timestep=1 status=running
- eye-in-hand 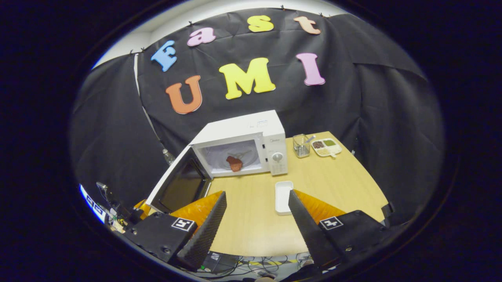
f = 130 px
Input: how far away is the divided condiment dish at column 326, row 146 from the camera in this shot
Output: Roughly 64.7 cm.
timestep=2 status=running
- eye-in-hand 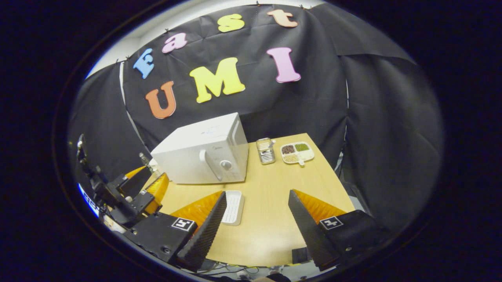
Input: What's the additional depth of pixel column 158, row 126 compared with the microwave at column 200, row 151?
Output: Roughly 43.1 cm.
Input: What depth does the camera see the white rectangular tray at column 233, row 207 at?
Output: Roughly 41.9 cm.
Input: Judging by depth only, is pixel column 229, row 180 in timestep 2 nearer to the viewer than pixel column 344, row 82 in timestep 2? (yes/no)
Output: Yes.
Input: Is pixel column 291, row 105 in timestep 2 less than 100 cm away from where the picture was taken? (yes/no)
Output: Yes.
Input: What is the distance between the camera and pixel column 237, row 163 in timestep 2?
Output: Roughly 47.7 cm.
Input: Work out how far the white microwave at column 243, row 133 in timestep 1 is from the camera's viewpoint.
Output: Roughly 50.3 cm.
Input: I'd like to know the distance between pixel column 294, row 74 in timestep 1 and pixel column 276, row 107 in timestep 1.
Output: Roughly 32.5 cm.
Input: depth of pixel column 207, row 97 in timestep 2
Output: Roughly 79.0 cm.
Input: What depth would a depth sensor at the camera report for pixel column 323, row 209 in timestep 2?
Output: Roughly 8.5 cm.
